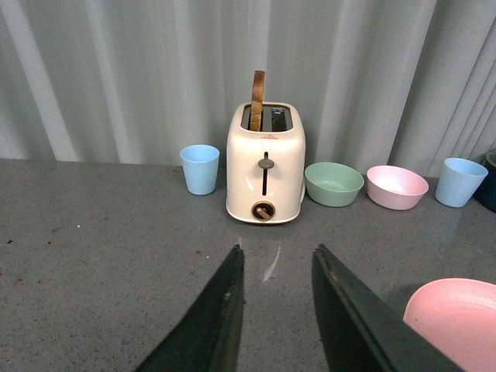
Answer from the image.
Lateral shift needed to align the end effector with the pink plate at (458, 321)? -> 26.4 centimeters to the right
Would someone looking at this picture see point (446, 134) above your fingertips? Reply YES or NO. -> YES
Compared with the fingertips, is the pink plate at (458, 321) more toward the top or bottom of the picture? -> bottom
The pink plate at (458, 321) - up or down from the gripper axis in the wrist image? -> down
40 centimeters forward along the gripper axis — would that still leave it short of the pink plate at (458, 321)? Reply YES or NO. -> NO
